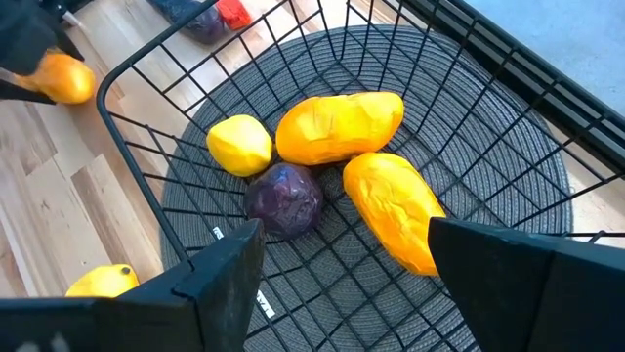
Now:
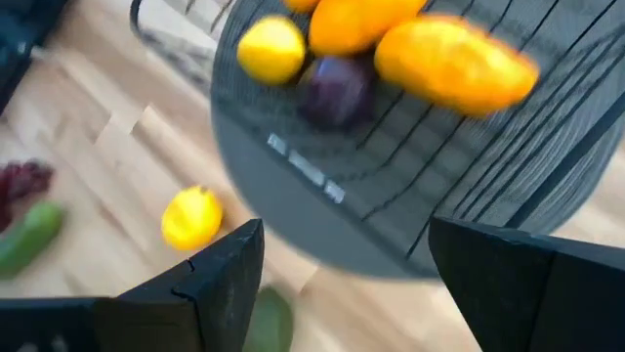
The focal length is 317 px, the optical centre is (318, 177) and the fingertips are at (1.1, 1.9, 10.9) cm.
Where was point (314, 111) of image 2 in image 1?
[266, 214]
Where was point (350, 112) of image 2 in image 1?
[300, 225]
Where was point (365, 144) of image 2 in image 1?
[310, 263]
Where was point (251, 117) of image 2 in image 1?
[202, 202]
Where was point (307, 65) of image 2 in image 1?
[268, 167]
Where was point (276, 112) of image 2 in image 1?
[229, 203]
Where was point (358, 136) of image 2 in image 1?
[305, 253]
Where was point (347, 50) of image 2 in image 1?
[308, 164]
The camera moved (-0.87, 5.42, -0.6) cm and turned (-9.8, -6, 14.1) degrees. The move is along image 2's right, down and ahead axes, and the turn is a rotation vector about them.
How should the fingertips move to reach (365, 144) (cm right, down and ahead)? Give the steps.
In image 1: (310, 263)
Lens distortion: small
Corrected for the turn = (310, 263) rotated by (9.8, 6, -14.1) degrees = (357, 203)
Disparity in y = 203 - 144 = 59 px
Pixels from centre = 203 - 177 = 26 px
Depth = (focal length × move down - pixels from centre × move ahead) / disparity = (317 × 5.42 - 26 × (-0.6)) / 59 = (1718.14 - (-15.6)) / 59 = 1733.74 / 59 = 29.4 cm
Right of the camera = (x - centre x) × depth / focal length = (365 - 318) × 29.4 / 317 = 4.4 cm
Down from the camera = (y - centre y) × depth / focal length = (144 - 177) × 29.4 / 317 = -3.1 cm
Offset = (right, down, depth) - fingertips = (4.4, -3.1, 29.4) - (1.1, 1.9, 10.9) = (3.3, -5.0, 18.5) cm
Between the fingers? no
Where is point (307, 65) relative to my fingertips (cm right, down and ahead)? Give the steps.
In image 1: (268, 167)
Lens distortion: small
Corrected for the turn = (268, 167) rotated by (9.8, 6, -14.1) degrees = (293, 121)
Disparity in y = 121 - 65 = 56 px
Pixels from centre = 121 - 177 = -56 px
Depth = (focal length × move down - pixels from centre × move ahead) / disparity = (317 × 5.42 - (-56) × (-0.6)) / 56 = (1718.14 - 33.6) / 56 = 1684.54 / 56 = 30.1 cm
Right of the camera = (x - centre x) × depth / focal length = (307 - 318) × 30.1 / 317 = -1.0 cm
Down from the camera = (y - centre y) × depth / focal length = (65 - 177) × 30.1 / 317 = -10.6 cm
Offset = (right, down, depth) - fingertips = (-1.0, -10.6, 30.1) - (1.1, 1.9, 10.9) = (-2.1, -12.5, 19.2) cm
Between the fingers? no
